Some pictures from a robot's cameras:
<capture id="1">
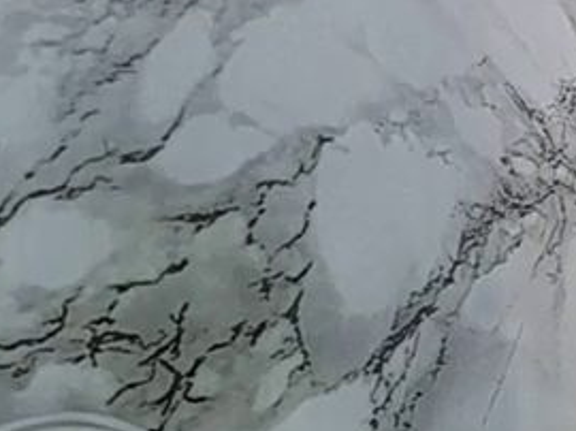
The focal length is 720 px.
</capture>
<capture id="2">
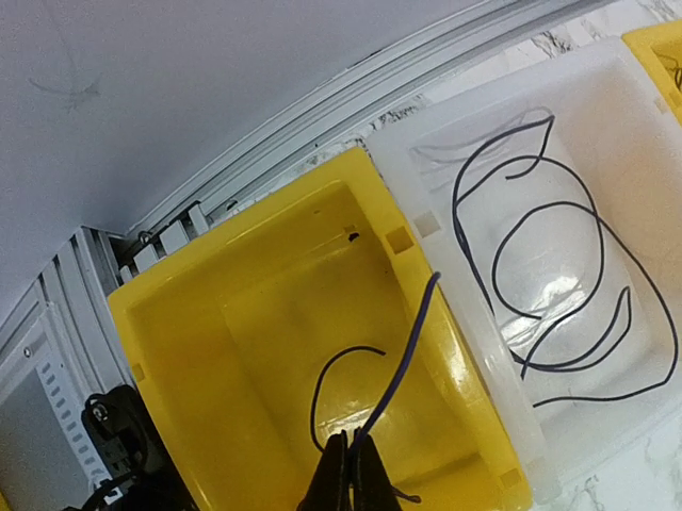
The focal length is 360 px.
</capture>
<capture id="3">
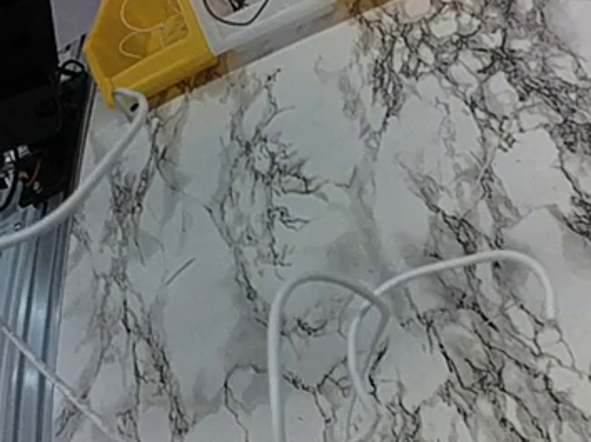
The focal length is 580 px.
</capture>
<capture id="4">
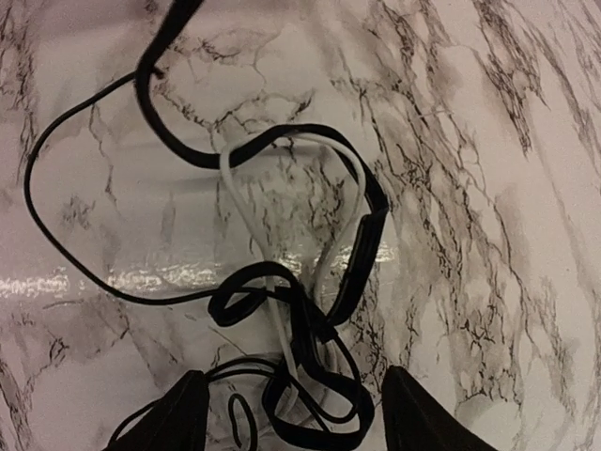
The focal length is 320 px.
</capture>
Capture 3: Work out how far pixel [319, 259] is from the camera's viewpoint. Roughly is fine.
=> 352 mm.
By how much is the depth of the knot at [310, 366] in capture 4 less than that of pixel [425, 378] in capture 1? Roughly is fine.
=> 55 mm.
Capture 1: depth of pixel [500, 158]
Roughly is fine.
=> 222 mm.
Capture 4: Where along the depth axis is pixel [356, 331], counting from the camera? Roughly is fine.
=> 128 mm.
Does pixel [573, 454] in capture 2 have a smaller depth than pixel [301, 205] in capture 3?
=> Yes.
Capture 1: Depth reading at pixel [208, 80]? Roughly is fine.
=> 136 mm.
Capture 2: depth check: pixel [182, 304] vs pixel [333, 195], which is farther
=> Pixel [182, 304].
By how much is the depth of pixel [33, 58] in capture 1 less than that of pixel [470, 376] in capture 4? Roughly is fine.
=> 26 mm.
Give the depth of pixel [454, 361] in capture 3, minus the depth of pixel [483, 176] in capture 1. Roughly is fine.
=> 68 mm.
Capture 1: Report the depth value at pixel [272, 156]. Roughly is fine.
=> 145 mm.
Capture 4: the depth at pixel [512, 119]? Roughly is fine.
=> 158 mm.
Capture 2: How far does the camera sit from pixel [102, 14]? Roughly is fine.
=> 107 mm.
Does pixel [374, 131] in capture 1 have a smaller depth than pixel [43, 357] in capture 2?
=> Yes.
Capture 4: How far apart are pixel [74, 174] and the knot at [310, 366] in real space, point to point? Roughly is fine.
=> 127 mm.
